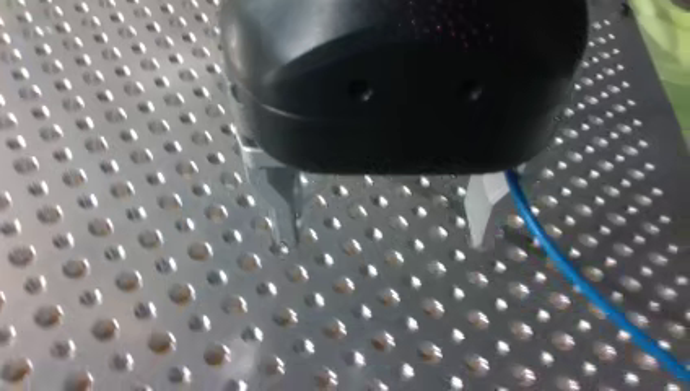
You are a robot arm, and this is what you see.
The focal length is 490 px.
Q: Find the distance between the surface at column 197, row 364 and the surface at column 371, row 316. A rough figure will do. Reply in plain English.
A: Close to 7 cm.
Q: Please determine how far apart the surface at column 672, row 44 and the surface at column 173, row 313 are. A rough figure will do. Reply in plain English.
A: Looks like 42 cm.
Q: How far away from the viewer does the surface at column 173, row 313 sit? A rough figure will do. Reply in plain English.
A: Somewhere near 18 cm.
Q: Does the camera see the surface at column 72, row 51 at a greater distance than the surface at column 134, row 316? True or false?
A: true
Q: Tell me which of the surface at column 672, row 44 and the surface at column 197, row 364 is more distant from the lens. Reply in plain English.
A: The surface at column 672, row 44 sits farther back.
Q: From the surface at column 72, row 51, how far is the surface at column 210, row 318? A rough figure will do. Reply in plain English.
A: Just about 16 cm.
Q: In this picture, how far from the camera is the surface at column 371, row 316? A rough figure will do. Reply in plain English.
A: I'd say 20 cm.
